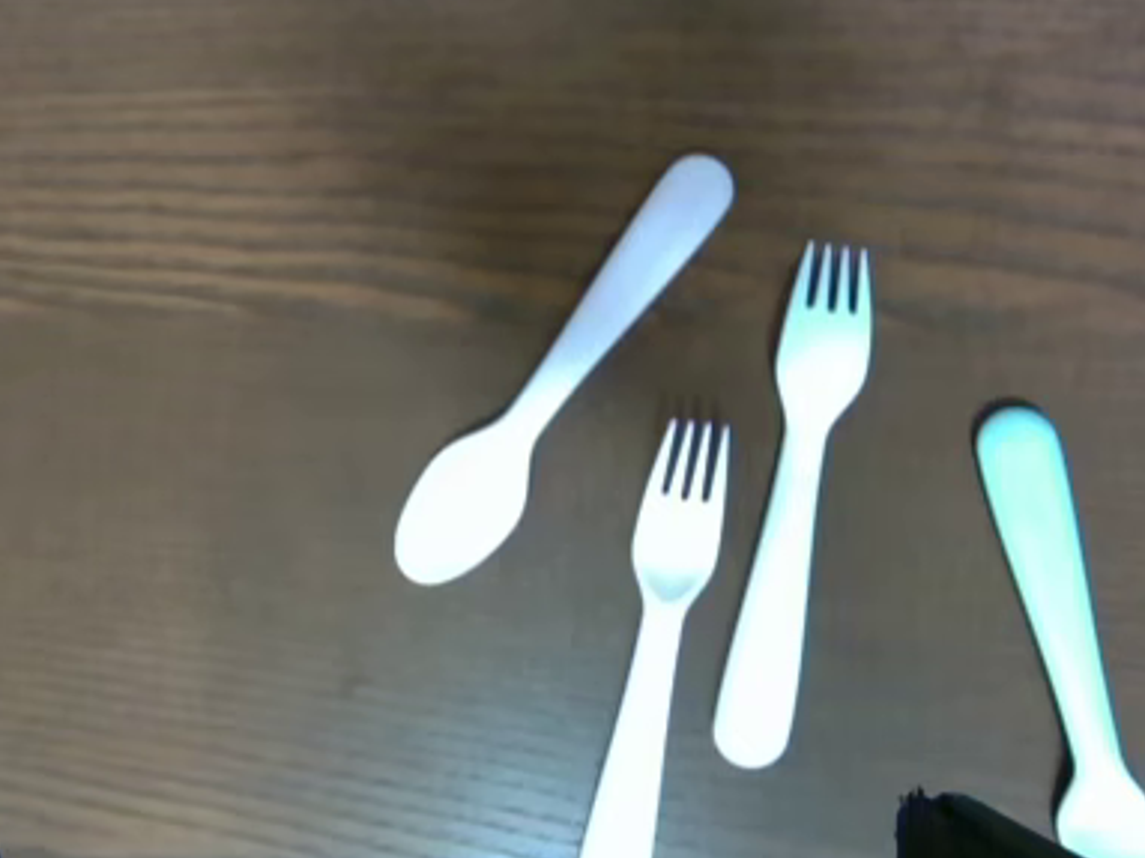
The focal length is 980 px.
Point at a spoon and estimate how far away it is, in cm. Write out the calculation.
Location: (464, 506)
Edge pixels: (414, 581), (698, 156)
Apparent size = sqrt((698 - 414)**2 + (581 - 156)**2) = 511 px
Actual size ~ 16.1 cm
Depth = focal length * actual size / apparent size = 980 * 16.1 / 511 = 30.9 cm
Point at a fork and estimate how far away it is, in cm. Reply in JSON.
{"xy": [683, 503], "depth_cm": 30.0}
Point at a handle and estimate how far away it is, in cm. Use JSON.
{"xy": [617, 847], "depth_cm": 30.0}
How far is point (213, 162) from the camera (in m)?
0.34
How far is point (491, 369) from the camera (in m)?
0.32
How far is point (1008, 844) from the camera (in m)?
0.08
